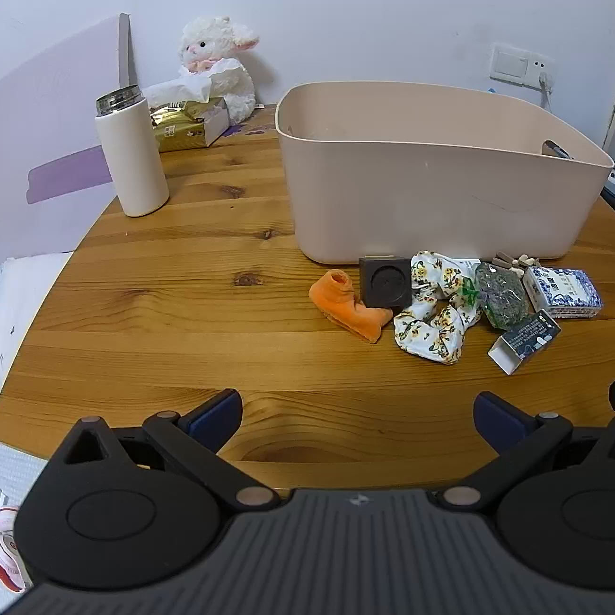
Query: the depth at the orange sock @ (349, 305)?
Options: 228 mm | 469 mm
Result: 228 mm
Query: Which has the larger depth value, the floral scrunchie @ (434, 307) or the tissue box @ (188, 118)?
Options: the floral scrunchie | the tissue box
Result: the tissue box
Query: Of the white flask @ (131, 155) and the blue-and-white box @ (564, 292), which one is farther from the camera?
Options: the blue-and-white box | the white flask
Result: the white flask
Query: What is the true 3D distance from the beige plastic bin @ (434, 188) to the plush lamb @ (221, 61)?
Options: 513 mm | 49 mm | 235 mm | 108 mm
Result: 513 mm
